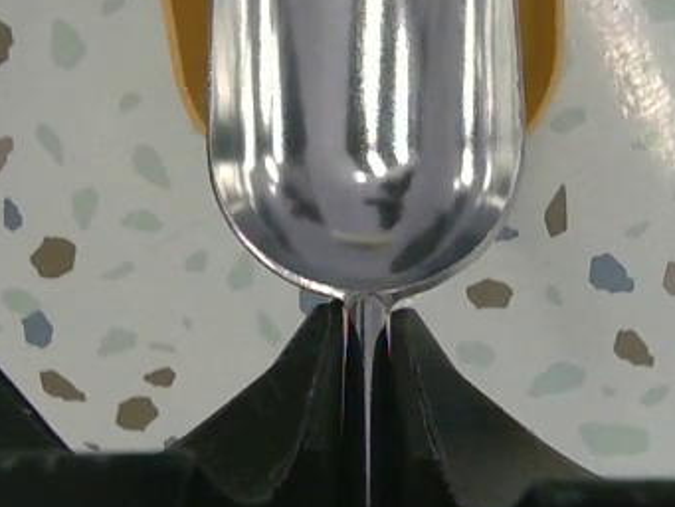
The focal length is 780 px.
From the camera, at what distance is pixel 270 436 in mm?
85

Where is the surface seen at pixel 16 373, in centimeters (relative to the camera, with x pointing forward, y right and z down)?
(30.7, -12.3, 4.6)

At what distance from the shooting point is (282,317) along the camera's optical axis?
0.286 metres

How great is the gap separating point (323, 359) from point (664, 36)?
0.177 metres

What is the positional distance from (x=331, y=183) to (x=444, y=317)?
16.1 centimetres

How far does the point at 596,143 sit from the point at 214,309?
5.74 inches

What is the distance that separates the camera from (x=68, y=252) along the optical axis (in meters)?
0.283

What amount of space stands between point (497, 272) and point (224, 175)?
160 millimetres

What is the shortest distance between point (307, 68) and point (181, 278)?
0.557 feet

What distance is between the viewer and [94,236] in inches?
11.00

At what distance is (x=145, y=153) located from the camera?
0.264 m

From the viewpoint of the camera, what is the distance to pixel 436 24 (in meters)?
0.127

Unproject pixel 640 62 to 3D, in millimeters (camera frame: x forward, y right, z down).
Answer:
(235, 94, -59)

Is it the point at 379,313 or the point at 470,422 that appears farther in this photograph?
the point at 379,313

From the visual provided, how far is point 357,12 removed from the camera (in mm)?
124

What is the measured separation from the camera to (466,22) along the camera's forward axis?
5.06 inches

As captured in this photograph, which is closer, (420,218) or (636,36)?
(420,218)

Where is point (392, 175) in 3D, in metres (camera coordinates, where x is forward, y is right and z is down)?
(0.129, 0.009, -0.013)

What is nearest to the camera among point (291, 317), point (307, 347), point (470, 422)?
point (470, 422)

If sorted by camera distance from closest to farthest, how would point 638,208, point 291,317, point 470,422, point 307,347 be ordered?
point 470,422
point 307,347
point 638,208
point 291,317

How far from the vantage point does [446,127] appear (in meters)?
0.130

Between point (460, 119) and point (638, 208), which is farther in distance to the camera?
point (638, 208)
